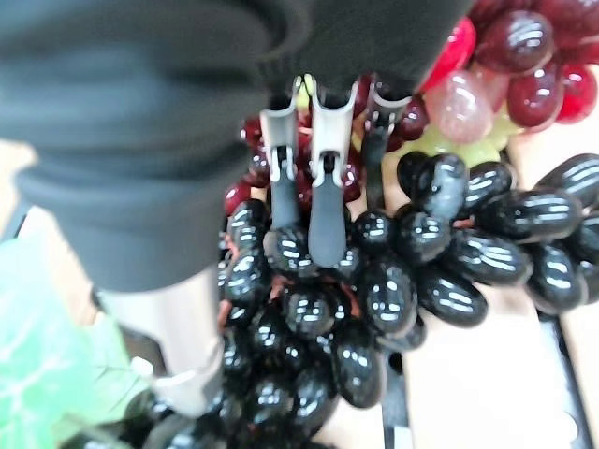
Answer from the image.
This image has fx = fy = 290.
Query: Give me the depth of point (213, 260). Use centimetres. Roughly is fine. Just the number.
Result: 7
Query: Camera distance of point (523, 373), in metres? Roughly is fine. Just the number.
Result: 0.13
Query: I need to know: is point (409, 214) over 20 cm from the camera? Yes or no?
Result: No.
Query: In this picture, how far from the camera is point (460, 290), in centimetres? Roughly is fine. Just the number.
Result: 11
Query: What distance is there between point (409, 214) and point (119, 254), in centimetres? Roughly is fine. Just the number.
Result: 10
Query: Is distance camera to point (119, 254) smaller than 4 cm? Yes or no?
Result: No.
